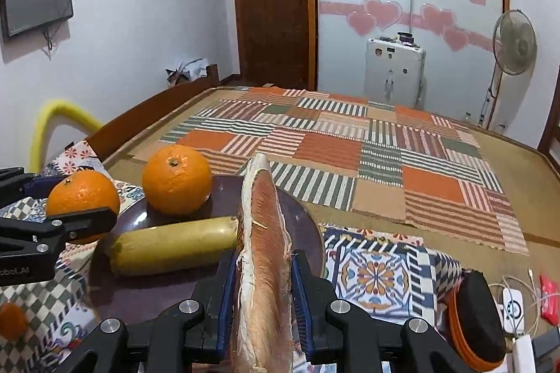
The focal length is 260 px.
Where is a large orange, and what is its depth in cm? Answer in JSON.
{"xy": [176, 175], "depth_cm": 21.2}
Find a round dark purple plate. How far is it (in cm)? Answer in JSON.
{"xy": [132, 300], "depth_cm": 17.0}
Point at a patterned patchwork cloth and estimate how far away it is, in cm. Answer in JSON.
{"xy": [346, 152], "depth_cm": 70.1}
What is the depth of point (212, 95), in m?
1.181
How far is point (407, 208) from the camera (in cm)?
51.1
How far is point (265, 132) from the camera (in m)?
0.822
